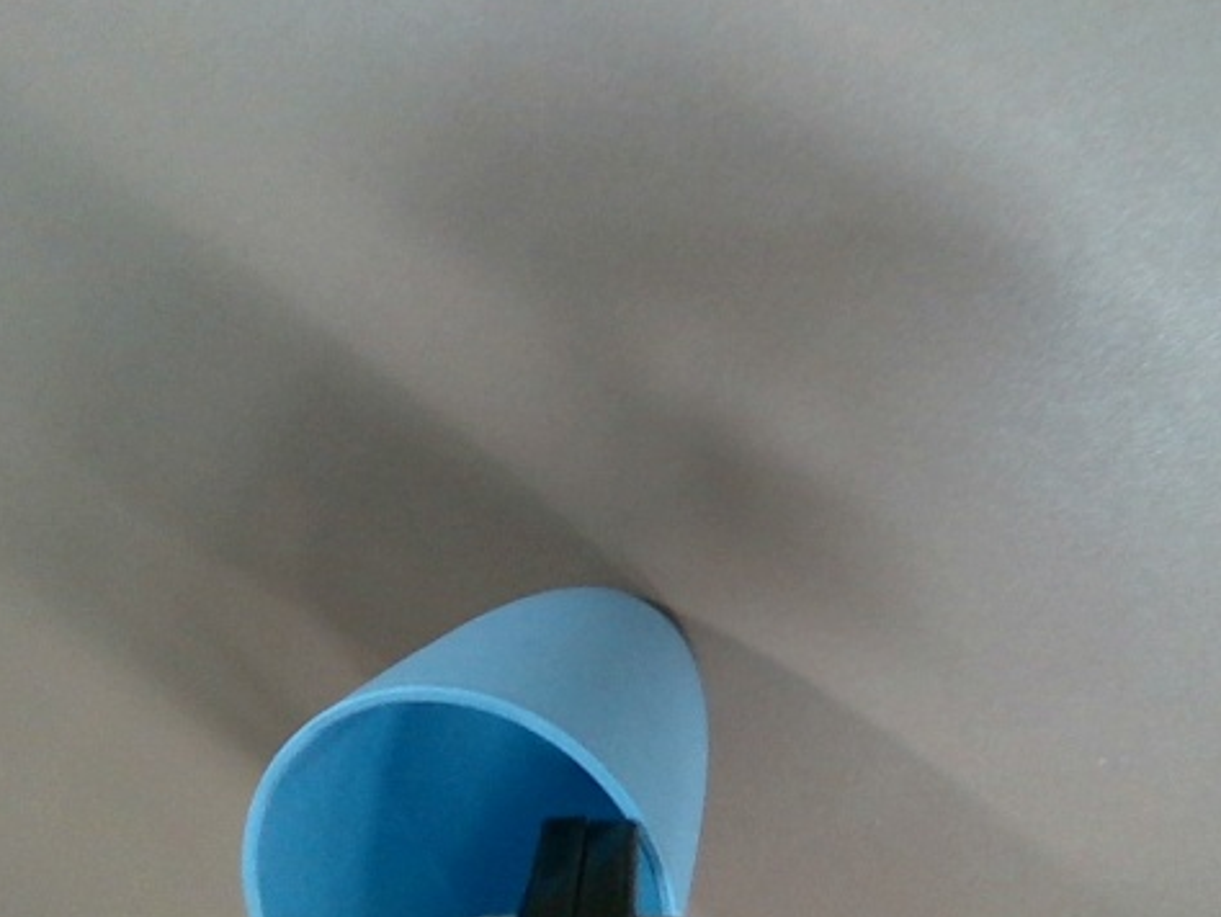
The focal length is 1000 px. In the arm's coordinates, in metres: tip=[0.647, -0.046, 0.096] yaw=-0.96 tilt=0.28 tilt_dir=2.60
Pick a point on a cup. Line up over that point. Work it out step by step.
Cup: pixel (400, 812)
Where the gripper would land: (680, 705)
Gap right in the image ≈ -0.054 m
Gap up in the image ≈ -0.017 m
Image right, in the arm's axes = (cos(yaw), sin(yaw)) = (cos(-0.96), sin(-0.96)) = (0.574, -0.819)
Image up, in the arm's axes = (-sin(yaw), cos(yaw)) = (0.819, 0.574)
Move = gap right × image right + gap up × image up = -0.054 × (0.574, -0.819) + (-0.017) × (0.819, 0.574) = (-0.045, 0.034) m
Target = tip + move = (0.647, -0.046) + (-0.045, 0.034) = (0.602, -0.012) m
Length of the move = √((-0.045)² + 0.034²) = 0.056 m
Lined up already (within 0.02 m)? 0.056 ≥ 0.02, so no
